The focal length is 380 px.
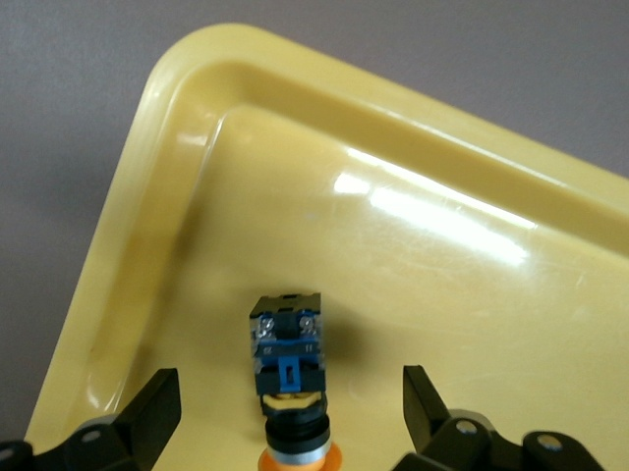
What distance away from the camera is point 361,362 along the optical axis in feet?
0.619

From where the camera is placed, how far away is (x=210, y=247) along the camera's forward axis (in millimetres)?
184

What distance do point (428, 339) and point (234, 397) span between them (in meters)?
0.101

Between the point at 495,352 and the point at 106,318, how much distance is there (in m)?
0.182

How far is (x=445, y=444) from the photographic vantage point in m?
0.097

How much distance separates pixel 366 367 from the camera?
0.189 m

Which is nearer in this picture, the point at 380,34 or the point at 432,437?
the point at 432,437

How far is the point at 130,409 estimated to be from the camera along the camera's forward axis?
119 mm

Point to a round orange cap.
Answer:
(301,461)

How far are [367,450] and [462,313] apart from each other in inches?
3.36

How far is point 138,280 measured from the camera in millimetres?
173

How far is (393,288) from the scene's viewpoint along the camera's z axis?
0.185 metres

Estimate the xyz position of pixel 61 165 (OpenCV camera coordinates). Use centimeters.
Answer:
(-12.4, -3.5, 18.3)

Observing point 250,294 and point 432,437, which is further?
point 250,294

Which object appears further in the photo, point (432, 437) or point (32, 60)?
point (32, 60)

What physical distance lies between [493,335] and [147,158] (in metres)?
0.177

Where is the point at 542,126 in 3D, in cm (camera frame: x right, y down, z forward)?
(10.6, -5.2, 17.7)

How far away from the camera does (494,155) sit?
0.151m
